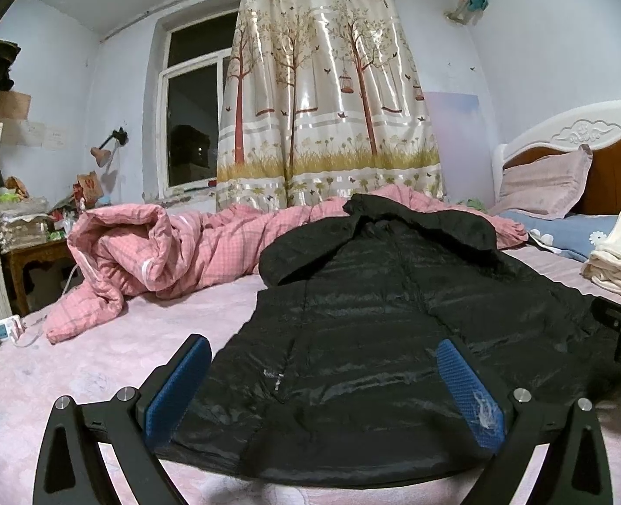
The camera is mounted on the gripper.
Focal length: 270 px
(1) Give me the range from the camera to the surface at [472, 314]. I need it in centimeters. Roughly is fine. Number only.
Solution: 29
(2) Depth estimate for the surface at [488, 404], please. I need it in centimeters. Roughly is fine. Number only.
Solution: 6
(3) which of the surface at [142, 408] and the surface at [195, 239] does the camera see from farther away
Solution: surface at [195, 239]
